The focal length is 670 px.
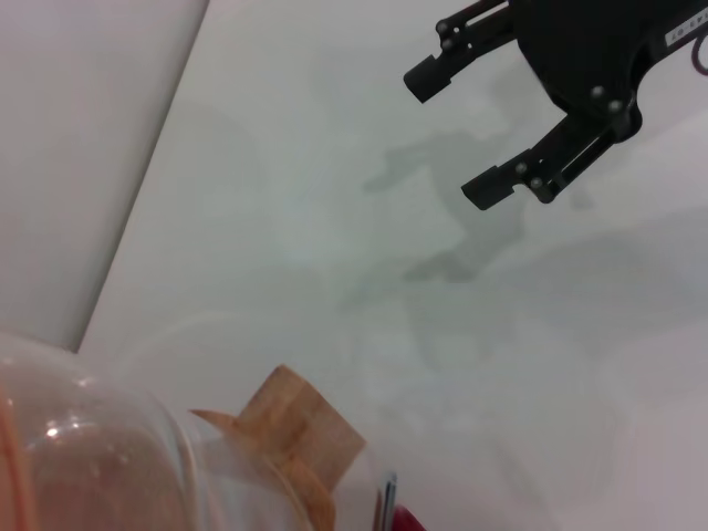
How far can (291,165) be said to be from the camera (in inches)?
18.30

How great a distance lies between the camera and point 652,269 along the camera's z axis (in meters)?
0.384

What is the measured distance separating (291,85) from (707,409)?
338mm

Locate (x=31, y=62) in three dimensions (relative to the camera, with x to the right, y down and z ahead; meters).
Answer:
(-0.190, -0.125, 0.411)

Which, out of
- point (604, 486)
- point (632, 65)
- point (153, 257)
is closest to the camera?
point (632, 65)

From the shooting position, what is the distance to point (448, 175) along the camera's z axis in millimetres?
436

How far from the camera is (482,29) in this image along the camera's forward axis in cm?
31.4

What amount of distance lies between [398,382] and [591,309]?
11.6 cm

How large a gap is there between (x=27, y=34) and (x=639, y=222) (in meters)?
0.378

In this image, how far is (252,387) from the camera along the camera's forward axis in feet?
1.329

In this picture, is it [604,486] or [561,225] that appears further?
[561,225]

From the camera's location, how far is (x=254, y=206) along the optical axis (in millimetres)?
458

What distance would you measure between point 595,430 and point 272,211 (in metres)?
0.239

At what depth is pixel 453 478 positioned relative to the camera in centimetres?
36.1

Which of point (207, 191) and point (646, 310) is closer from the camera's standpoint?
point (646, 310)

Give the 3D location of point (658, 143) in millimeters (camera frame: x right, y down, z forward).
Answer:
(190, -77, 415)

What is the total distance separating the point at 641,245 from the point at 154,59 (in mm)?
369

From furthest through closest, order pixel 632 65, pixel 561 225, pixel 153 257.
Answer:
pixel 153 257
pixel 561 225
pixel 632 65

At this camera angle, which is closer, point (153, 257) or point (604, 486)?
point (604, 486)

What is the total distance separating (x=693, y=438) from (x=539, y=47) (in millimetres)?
211

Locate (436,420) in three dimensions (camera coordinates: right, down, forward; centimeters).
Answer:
(5.0, 8.4, 37.5)

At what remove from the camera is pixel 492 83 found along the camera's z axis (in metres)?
0.457

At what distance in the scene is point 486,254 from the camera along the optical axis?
1.342 feet
